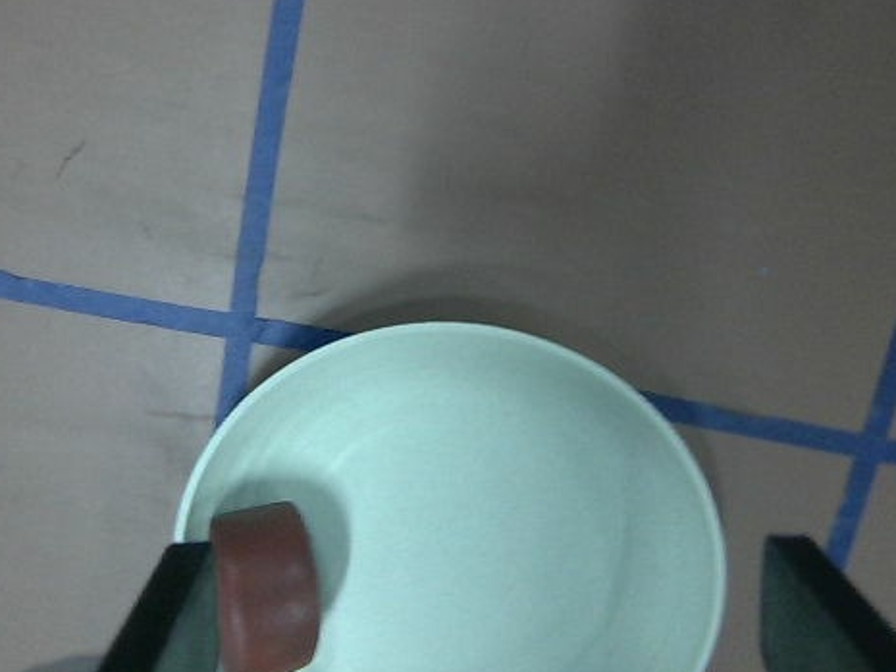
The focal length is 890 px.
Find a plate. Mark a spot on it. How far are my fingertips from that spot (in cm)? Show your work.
Where the fingertips would meet: pixel (482, 559), depth: about 16.0 cm
Plate: pixel (513, 524), depth: about 33.9 cm
Ahead = object depth - fingertip depth = 33.9 - 16.0 = 17.9 cm
Right of the fingertips: about 2.5 cm
Down from the fingertips: about 5.2 cm
Straight-line distance = sqrt(ahead^2 + right^2 + down^2) = sqrt(17.9^2 + 2.5^2 + 5.2^2) = 18.8 cm
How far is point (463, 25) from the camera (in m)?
0.308
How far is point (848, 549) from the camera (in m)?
0.342
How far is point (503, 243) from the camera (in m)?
0.323
